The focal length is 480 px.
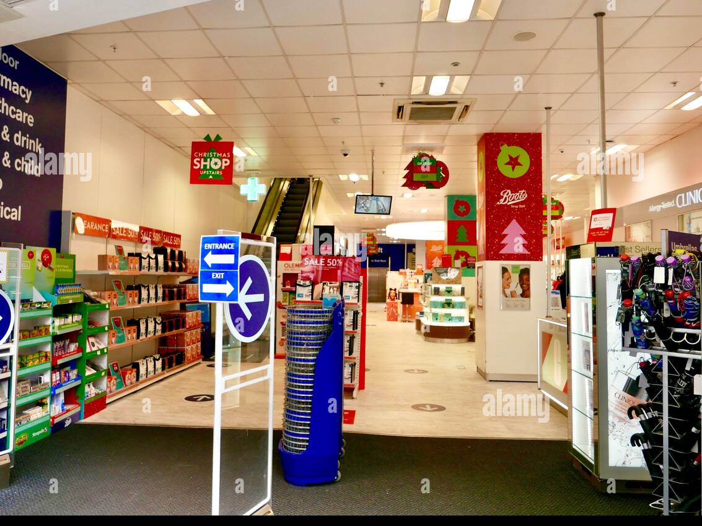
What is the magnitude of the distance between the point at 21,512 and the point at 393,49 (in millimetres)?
5096

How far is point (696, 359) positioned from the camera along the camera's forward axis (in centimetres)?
288

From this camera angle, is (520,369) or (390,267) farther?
(390,267)

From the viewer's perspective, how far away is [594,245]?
3.93 metres

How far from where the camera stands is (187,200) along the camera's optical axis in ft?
30.7

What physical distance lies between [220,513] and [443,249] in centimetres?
1683

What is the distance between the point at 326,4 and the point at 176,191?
5.62 meters

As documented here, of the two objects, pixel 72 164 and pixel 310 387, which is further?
pixel 72 164

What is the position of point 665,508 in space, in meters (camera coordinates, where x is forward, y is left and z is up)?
(2.87, -1.86, -1.46)

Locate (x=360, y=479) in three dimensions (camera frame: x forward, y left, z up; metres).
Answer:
(3.72, -0.08, -1.71)

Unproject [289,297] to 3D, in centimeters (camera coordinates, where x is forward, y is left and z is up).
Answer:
(859, 113, -62)

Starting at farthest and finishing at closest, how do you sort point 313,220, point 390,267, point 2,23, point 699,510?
point 390,267
point 313,220
point 2,23
point 699,510

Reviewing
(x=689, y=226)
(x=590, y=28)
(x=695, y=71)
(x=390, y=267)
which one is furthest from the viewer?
(x=390, y=267)

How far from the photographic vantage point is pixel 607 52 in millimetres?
5152

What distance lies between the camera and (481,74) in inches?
224

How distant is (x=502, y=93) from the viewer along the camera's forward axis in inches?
244

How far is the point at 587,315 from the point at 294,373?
8.07ft

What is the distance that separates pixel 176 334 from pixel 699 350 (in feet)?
24.1

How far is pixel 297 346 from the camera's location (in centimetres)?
368

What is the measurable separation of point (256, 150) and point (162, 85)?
315cm

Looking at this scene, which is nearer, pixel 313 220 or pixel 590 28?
pixel 590 28

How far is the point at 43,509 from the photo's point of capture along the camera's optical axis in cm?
309

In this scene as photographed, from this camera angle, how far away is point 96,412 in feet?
17.9
